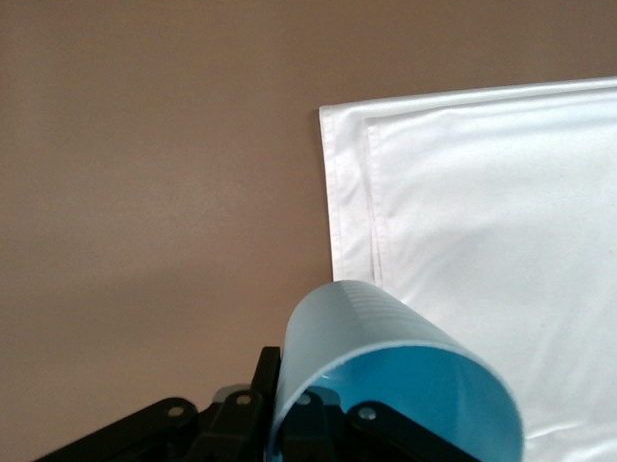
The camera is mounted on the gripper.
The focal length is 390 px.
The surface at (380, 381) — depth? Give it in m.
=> around 0.196 m
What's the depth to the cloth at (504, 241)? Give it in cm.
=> around 39.6 cm
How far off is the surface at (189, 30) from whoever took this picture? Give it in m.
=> around 0.379 m
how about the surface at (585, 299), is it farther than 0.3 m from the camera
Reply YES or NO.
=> YES
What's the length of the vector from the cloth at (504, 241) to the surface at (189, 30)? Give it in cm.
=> around 38.0 cm
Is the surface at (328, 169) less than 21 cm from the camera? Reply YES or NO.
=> NO
